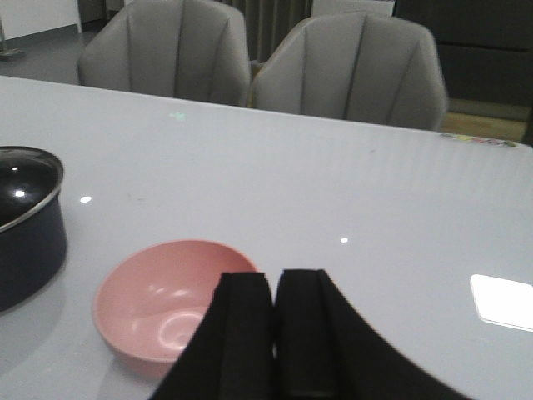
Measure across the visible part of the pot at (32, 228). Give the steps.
Actual size ~ 15.6 cm
Edge pixels: (33, 147), (33, 293)
Size in pixels = 293 - 147 = 146 px
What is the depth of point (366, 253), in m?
0.48
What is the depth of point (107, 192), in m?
0.56
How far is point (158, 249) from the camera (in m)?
0.38
